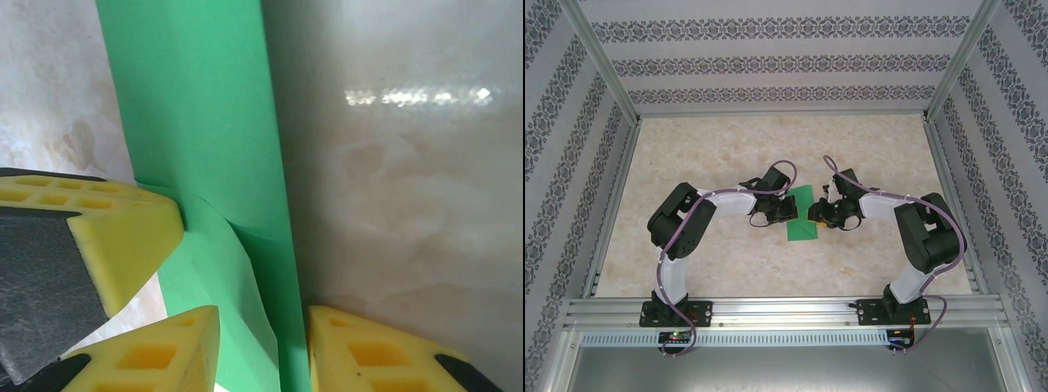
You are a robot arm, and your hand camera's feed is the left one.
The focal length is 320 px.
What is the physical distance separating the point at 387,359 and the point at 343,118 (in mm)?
55

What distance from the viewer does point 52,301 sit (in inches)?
3.27

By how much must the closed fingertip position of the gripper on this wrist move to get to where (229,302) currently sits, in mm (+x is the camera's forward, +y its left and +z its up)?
(21, 12, -1)

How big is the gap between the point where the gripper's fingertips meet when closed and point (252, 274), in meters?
0.015

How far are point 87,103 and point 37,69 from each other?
0.054 metres

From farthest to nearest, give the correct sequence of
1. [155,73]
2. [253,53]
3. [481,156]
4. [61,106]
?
[61,106]
[155,73]
[253,53]
[481,156]

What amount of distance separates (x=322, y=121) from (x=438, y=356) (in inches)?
2.16

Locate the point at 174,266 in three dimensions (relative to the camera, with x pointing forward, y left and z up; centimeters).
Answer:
(13.4, 3.6, -2.8)

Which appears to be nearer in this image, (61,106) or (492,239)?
(492,239)

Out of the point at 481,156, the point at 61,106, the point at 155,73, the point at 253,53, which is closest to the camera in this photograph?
the point at 481,156

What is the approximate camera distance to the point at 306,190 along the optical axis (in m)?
0.084

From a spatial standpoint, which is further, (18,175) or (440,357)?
(18,175)

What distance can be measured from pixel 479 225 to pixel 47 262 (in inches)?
3.89

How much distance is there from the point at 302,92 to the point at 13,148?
0.264m

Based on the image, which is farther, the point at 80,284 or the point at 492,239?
the point at 80,284

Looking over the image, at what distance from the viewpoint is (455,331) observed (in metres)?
0.070

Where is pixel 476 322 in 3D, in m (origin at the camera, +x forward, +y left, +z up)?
(0.067, -0.045, -0.026)

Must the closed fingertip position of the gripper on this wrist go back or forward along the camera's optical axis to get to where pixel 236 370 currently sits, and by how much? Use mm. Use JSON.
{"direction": "forward", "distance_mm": 30}

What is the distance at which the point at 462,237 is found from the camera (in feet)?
0.209

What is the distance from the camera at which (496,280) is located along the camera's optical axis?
62 mm

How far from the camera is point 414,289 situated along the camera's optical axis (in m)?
0.073

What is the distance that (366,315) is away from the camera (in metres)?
0.084

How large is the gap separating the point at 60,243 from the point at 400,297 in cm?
8.6

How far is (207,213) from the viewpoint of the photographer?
11.0cm

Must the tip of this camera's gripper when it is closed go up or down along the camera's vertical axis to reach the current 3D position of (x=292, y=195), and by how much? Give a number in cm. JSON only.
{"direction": "up", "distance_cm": 3.6}

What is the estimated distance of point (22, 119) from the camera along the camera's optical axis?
0.696ft

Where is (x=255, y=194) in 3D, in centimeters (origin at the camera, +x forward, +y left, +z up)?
(9.3, 0.2, 0.1)
